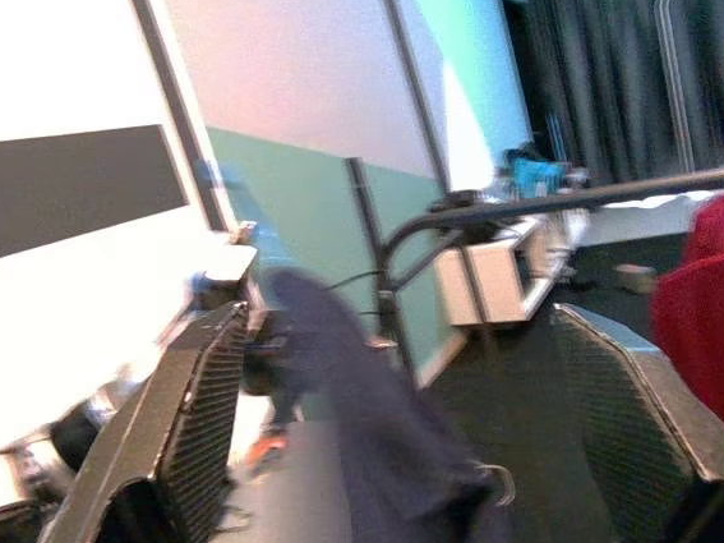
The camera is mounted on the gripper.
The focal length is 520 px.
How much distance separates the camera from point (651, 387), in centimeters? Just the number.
8.1

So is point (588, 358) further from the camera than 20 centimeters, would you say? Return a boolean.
False

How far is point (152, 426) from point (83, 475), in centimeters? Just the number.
1.1

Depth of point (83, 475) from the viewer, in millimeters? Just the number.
73

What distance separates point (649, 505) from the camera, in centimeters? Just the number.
7.7

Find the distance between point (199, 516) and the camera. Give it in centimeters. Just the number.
8.0

